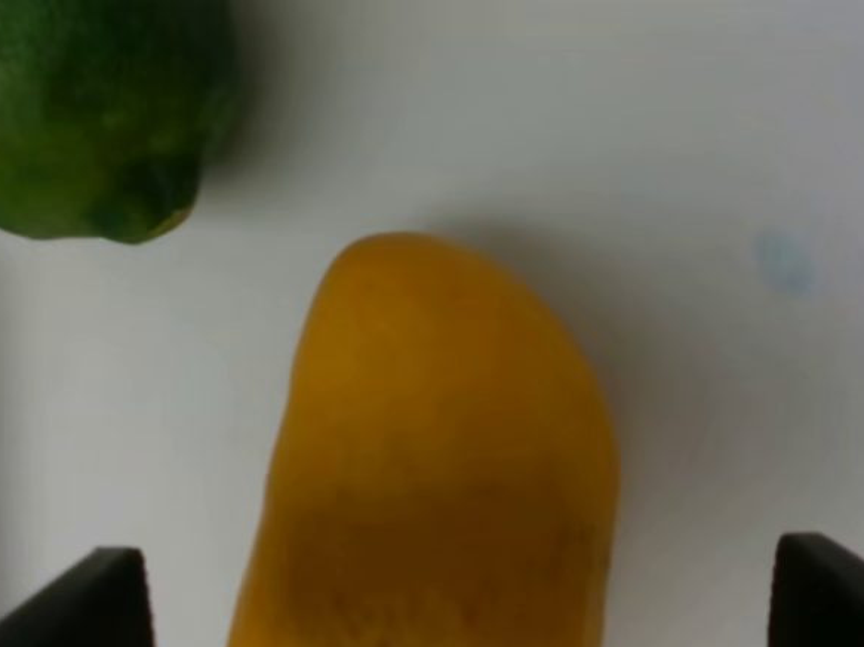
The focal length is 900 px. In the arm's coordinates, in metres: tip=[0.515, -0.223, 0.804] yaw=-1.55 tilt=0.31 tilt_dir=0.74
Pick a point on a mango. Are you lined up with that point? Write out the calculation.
Mango: pixel (432, 490)
Where the gripper would land: (468, 544)
Offset right in the picture ≈ -0.006 m
Offset up in the picture ≈ 0.007 m
Picture right, in the arm's axes = (cos(yaw), sin(yaw)) = (cos(-1.55), sin(-1.55)) = (0.021, -1.000)
Picture up, in the arm's axes = (-sin(yaw), cos(yaw)) = (1.000, 0.021)
Move = offset right × picture right + offset up × picture up = -0.006 × (0.021, -1.000) + 0.007 × (1.000, 0.021) = (0.007, 0.006) m
New position = tip + move = (0.515, -0.223) + (0.007, 0.006) = (0.522, -0.217) m
Length of the move = √(0.007² + 0.006²) = 0.009 m
Lined up (within 0.02 m)? 0.009 < 0.02, so yes
